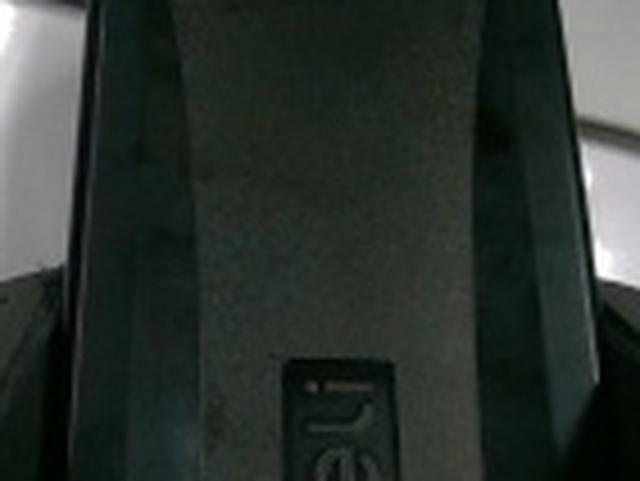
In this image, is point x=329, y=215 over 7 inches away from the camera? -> No.
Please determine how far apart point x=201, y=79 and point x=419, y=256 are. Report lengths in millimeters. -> approx 25 millimeters
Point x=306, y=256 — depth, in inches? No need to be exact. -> Close to 3 inches.
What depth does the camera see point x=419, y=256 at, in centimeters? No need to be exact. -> Looks like 9 centimeters.
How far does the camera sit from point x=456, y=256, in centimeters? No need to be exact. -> Maybe 9 centimeters.
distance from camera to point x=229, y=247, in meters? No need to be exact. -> Around 0.08 meters.
